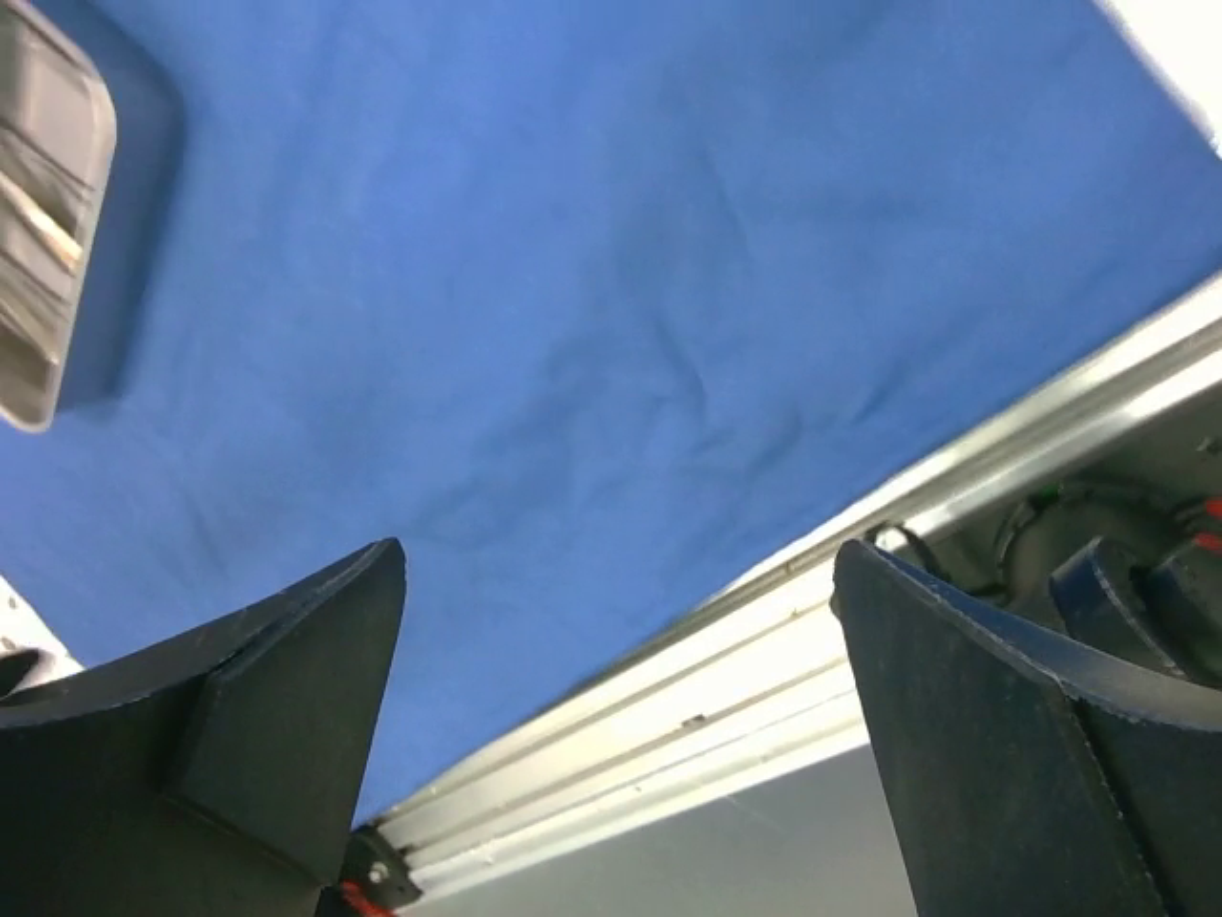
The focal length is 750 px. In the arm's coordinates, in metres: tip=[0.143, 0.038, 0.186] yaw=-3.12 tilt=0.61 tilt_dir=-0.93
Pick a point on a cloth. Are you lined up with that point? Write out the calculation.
Cloth: pixel (575, 287)
Spot straight below the gripper: (792, 357)
Error right in the picture ~ -0.095 m
Error up in the picture ~ 0.023 m
Picture right, in the arm's axes = (cos(yaw), sin(yaw)) = (cos(-3.12), sin(-3.12)) = (-1.000, -0.022)
Picture up, in the arm's axes = (-sin(yaw), cos(yaw)) = (0.022, -1.000)
Move = error right * picture right + error up * picture up = -0.095 * (-1.000, -0.022) + 0.023 * (0.022, -1.000) = (0.096, -0.021) m
Target = tip + move = (0.143, 0.038) + (0.096, -0.021) = (0.239, 0.017) m
Distance to move = sqrt(0.096**2 + (-0.021)**2) = 0.098 m
Lined up (within 0.02 m)? 0.098 >= 0.02, so no
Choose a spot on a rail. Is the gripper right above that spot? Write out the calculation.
Rail: pixel (764, 690)
Spot straight below the gripper: (792, 357)
Error right in the picture ~ -0.001 m
Error up in the picture ~ -0.169 m
Picture right, in the arm's axes = (cos(yaw), sin(yaw)) = (cos(-3.12), sin(-3.12)) = (-1.000, -0.022)
Picture up, in the arm's axes = (-sin(yaw), cos(yaw)) = (0.022, -1.000)
Move = error right * picture right + error up * picture up = -0.001 * (-1.000, -0.022) + (-0.169) * (0.022, -1.000) = (-0.003, 0.169) m
Target = tip + move = (0.143, 0.038) + (-0.003, 0.169) = (0.140, 0.207) m
Distance to move = sqrt((-0.003)**2 + 0.169**2) = 0.169 m
Lined up (within 0.02 m)? 0.169 >= 0.02, so no
